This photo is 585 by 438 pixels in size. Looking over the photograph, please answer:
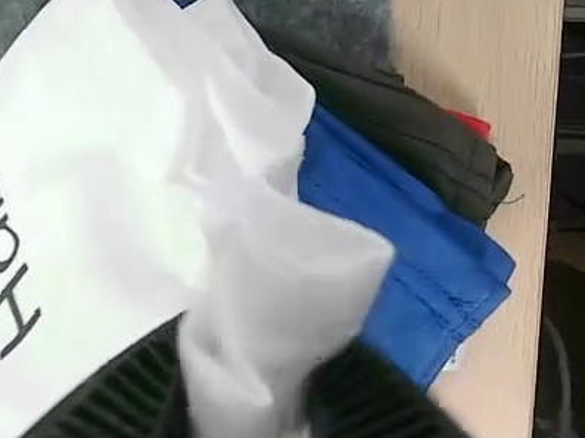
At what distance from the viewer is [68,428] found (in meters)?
0.091

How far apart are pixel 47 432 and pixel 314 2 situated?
173 millimetres

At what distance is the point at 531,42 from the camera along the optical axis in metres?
0.222

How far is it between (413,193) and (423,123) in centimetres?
2.2

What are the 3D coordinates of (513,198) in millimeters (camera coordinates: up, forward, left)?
(7, 231, -75)

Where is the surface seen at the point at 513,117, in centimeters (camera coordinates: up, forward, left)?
(3.4, 22.5, -7.3)

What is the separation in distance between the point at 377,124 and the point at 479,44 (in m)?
0.050

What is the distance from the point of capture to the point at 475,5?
220 mm

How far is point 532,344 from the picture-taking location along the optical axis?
241 millimetres

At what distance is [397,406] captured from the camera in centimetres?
9.7

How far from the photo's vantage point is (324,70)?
204mm

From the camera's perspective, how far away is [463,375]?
245mm

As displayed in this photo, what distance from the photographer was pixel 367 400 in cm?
9.8
